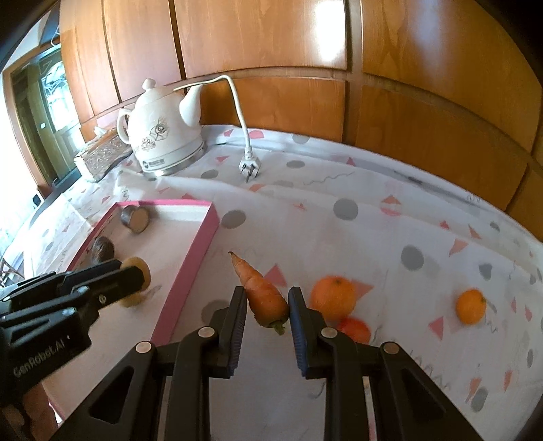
Operator: what is distance of the spot at pixel (203, 299) to the camera
Answer in cm. Tell me briefly.
Robot: Close to 18.3 centimeters.
Operator: Judging from the image, how far is the spot at pixel (389, 229) from the spot at pixel (223, 400) (cm)? Tell me briefly.
Robot: Just about 24.1 centimeters.
Operator: Need depth of the spot at pixel (427, 180) from the camera. Answer in cm. Tell me briefly.
Robot: 27.2 centimeters from the camera.
Operator: distance the spot at pixel (133, 144) and the spot at pixel (427, 180)
Answer in cm. Tell me briefly.
Robot: About 54.3 centimeters apart.
Operator: Figure out whether the spot at pixel (245, 254) or the spot at pixel (133, 144) is nearer the camera. Tell me briefly.
Robot: The spot at pixel (245, 254), I think.
Operator: The spot at pixel (220, 153) is it farther from camera than the spot at pixel (389, 229)? Reply YES or NO.
Robot: YES
